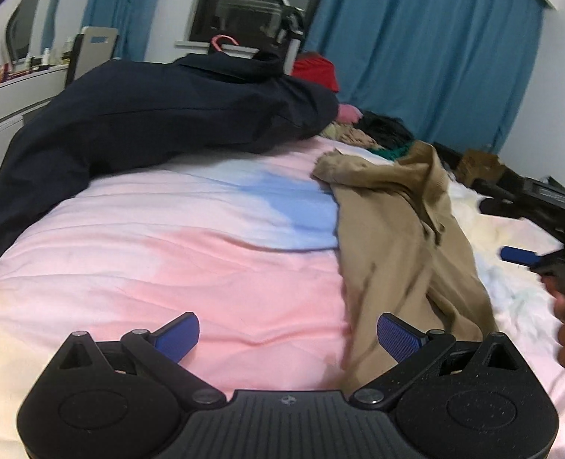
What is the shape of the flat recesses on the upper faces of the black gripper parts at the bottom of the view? Round
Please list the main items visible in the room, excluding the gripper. Bed, garments, curtains, window, chair
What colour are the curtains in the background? The curtains are blue.
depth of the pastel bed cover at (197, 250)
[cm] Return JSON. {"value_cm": 26.0}
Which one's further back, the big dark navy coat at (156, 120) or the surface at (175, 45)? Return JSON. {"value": "surface at (175, 45)"}
